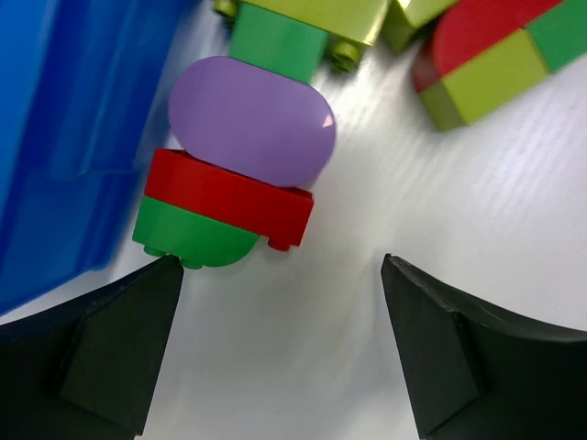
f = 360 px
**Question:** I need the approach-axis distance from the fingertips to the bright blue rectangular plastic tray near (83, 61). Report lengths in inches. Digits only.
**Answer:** 0.6

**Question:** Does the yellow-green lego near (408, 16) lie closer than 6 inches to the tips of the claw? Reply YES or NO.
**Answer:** YES

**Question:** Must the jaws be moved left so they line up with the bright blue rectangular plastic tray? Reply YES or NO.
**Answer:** YES

